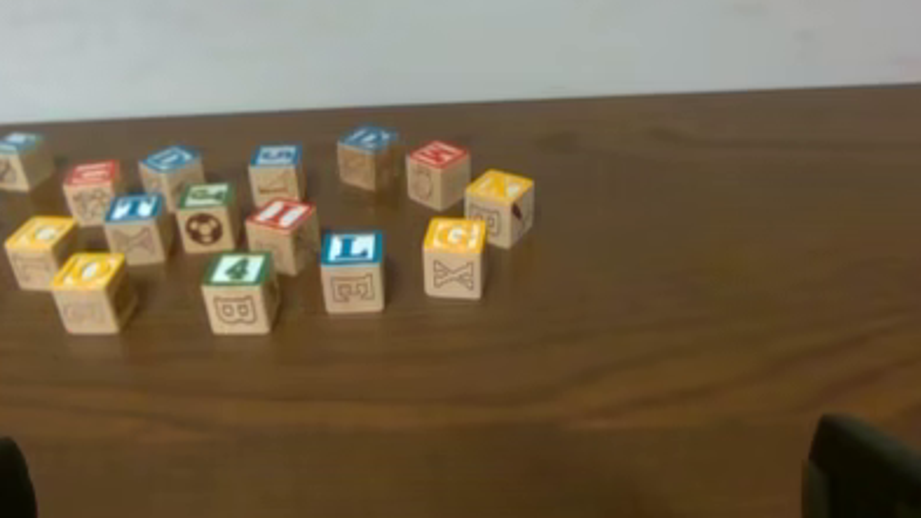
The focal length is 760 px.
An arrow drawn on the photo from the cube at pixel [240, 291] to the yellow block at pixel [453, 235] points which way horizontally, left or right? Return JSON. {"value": "right"}
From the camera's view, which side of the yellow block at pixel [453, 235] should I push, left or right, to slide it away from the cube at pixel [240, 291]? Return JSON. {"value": "left"}
